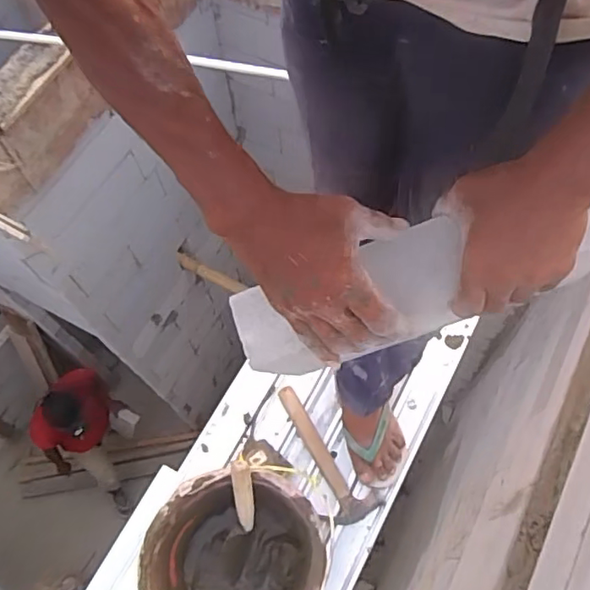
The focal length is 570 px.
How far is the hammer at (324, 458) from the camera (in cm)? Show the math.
Edge pixels: (277, 392), (375, 510)
Physical size across the line of sight ≈ 29.8 cm
Size in pixels = √((375 - 277)² + (510 - 392)²) = 153 px
Distance from the camera = focal length × physical size / size in pixels = 570 × 29.8 / 153 = 111.0 cm
